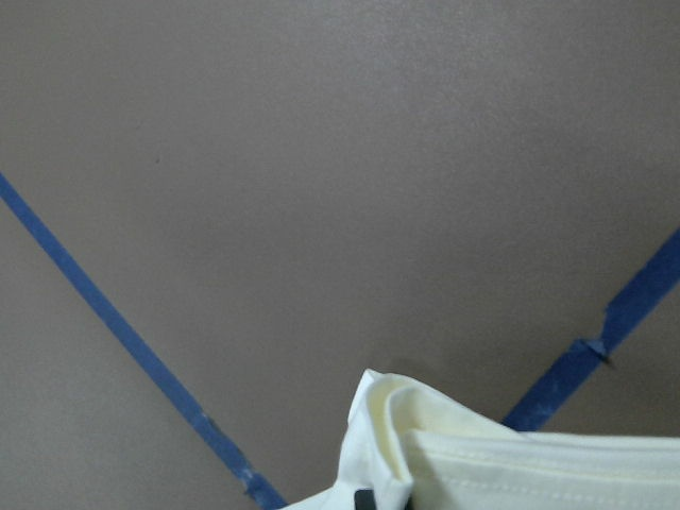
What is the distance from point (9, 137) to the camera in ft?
0.903

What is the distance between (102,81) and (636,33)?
0.234 meters

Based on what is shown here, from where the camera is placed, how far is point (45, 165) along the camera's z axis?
263 millimetres

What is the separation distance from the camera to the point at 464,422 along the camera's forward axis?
0.162 m

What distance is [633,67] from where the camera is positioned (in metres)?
0.155

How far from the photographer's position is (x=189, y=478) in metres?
0.216

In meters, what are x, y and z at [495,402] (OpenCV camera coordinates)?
(0.053, 0.051, 0.168)

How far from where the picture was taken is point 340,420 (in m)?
0.190

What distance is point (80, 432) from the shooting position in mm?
244

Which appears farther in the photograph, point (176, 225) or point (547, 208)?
point (176, 225)

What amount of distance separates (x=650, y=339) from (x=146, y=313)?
20.3 cm

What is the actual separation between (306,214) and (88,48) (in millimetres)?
157

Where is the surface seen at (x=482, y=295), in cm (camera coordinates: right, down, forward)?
(4.9, 1.5, 17.1)

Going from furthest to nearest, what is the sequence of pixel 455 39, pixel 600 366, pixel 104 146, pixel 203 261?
pixel 104 146
pixel 203 261
pixel 455 39
pixel 600 366

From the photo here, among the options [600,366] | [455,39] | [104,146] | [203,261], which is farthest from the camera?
[104,146]

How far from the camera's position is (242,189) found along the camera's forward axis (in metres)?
0.212

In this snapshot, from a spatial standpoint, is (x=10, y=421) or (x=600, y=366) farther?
(x=10, y=421)

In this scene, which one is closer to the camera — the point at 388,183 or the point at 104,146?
the point at 388,183

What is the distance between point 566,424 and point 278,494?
0.114 m

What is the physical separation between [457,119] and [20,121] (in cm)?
24.0

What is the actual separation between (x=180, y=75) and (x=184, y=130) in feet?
0.086

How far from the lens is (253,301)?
20.8 cm

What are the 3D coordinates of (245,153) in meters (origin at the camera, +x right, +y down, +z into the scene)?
(-0.041, -0.043, 0.213)
